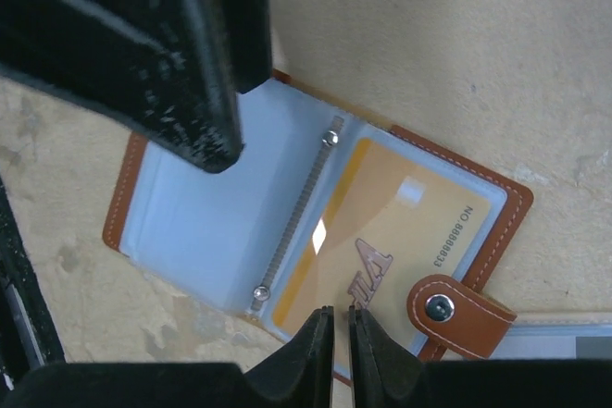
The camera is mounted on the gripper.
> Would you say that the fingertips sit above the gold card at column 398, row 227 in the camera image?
No.
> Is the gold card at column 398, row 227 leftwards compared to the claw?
No.
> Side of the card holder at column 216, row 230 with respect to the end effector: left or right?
Left.
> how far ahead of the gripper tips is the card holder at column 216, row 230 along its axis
0.029 m.
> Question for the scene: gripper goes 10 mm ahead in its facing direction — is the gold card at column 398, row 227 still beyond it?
Yes.
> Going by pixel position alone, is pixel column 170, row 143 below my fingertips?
No.
